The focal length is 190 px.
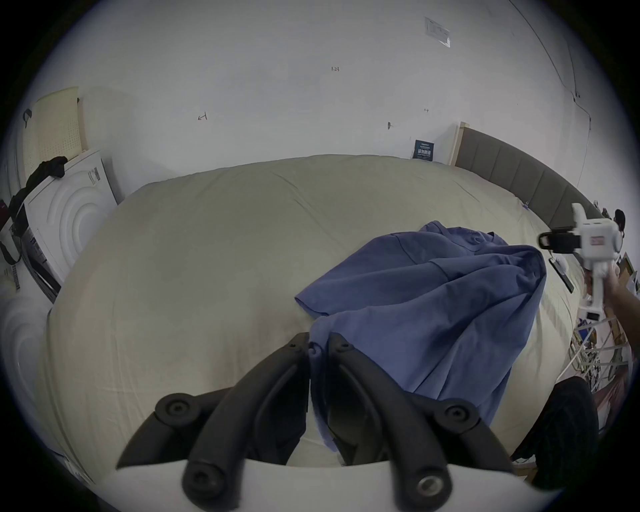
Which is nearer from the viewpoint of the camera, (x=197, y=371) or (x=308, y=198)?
(x=197, y=371)

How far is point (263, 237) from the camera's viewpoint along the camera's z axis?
340 mm

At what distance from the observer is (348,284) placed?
0.24 meters

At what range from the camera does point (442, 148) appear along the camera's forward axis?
101.4 centimetres

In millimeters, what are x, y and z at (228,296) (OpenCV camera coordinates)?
(-129, 56, 242)

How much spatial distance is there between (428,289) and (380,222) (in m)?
0.20

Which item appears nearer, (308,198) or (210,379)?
(210,379)

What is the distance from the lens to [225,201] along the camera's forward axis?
1.480ft

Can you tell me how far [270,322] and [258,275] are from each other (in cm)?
8.3

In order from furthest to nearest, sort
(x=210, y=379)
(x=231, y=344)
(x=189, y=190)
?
(x=189, y=190)
(x=231, y=344)
(x=210, y=379)

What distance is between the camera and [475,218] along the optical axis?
447 millimetres

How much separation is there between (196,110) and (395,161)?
1.01 metres

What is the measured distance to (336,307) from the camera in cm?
22.6

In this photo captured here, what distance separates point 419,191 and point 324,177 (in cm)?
31.5

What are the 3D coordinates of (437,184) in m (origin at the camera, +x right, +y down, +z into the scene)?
(0.458, -0.283, 0.617)

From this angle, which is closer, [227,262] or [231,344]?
[231,344]

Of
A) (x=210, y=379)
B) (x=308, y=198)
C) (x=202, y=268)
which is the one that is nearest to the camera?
(x=210, y=379)

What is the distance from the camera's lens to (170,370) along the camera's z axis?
0.504 feet

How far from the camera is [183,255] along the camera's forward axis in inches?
11.71

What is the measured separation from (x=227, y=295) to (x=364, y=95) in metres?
1.07

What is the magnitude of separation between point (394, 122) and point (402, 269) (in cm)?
104.3

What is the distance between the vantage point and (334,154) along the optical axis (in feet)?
3.00

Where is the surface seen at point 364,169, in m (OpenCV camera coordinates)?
(0.172, -0.345, 0.681)
